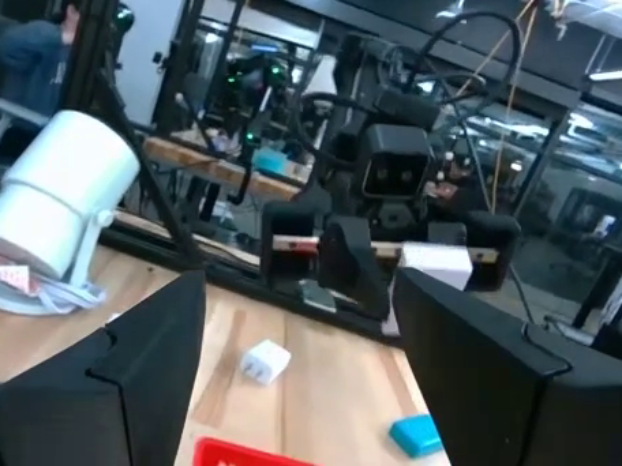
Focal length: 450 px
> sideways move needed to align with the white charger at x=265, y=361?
left by 1.5 centimetres
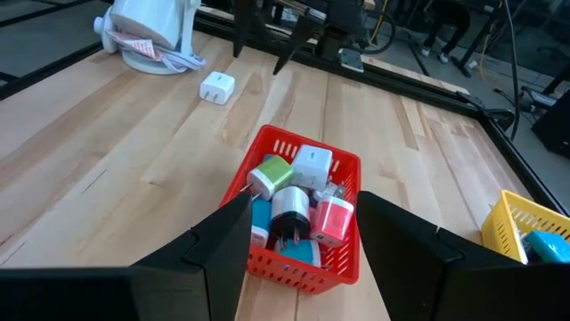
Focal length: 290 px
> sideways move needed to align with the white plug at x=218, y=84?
left by 10.5 centimetres
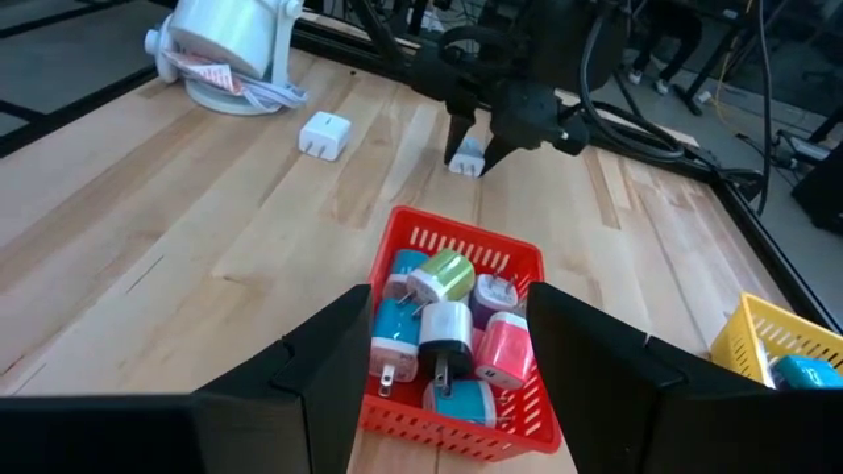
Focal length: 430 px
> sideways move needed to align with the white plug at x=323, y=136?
left by 10.5 centimetres
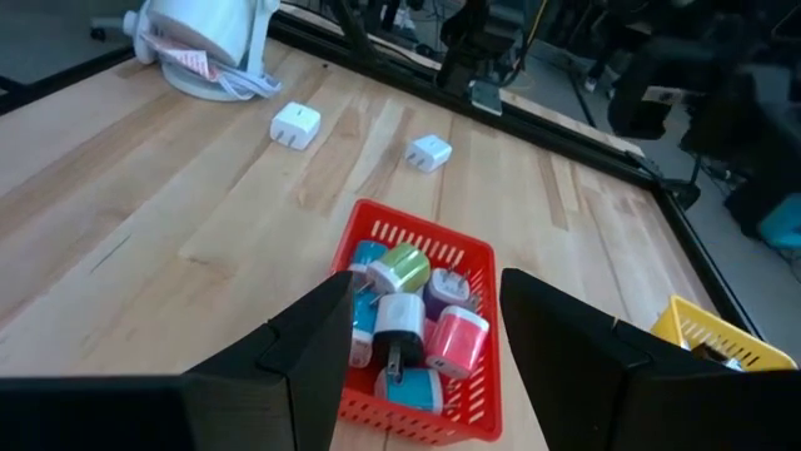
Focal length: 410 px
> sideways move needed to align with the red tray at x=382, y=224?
left by 2.4 centimetres
